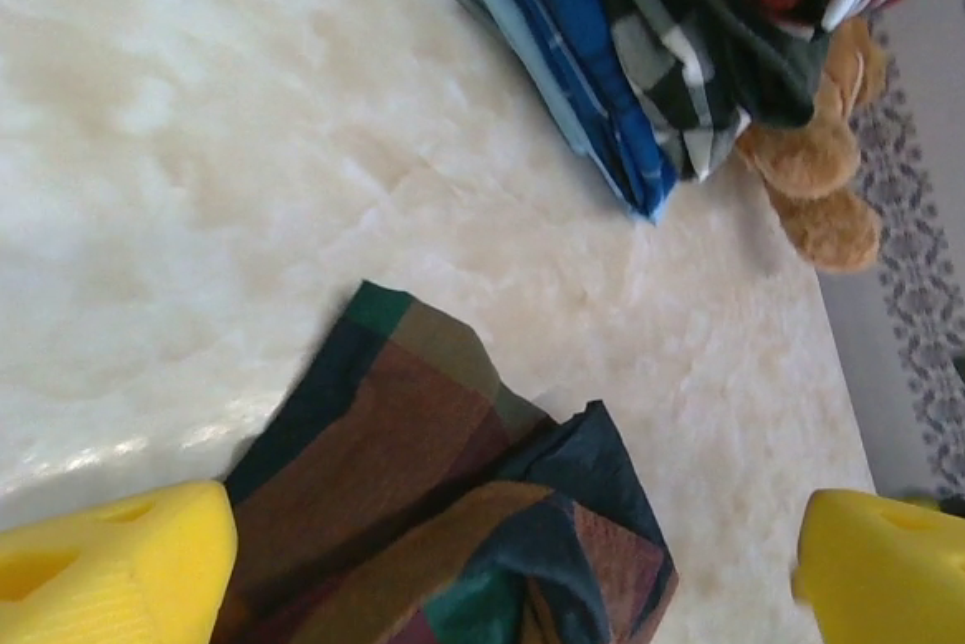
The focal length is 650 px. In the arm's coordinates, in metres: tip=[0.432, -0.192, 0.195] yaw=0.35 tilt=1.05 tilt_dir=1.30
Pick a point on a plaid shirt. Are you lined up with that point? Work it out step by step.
Plaid shirt: at (634, 163)
Going straight down, the gripper lands at: (135, 506)
Offset right in the image ≈ 0.219 m
Offset up in the image ≈ 0.192 m
Image right, in the arm's axes = (cos(yaw), sin(yaw)) = (cos(0.35), sin(0.35)) = (0.939, 0.343)
Image up, in the arm's axes = (-sin(yaw), cos(yaw)) = (-0.343, 0.939)
Move = offset right × image right + offset up × image up = 0.219 × (0.939, 0.343) + 0.192 × (-0.343, 0.939) = (0.140, 0.255) m
Target = tip + move = (0.432, -0.192) + (0.140, 0.255) = (0.572, 0.063) m
Length of the move = √(0.140² + 0.255²) = 0.291 m
Lined up (within 0.02 m)? 0.291 ≥ 0.02, so no
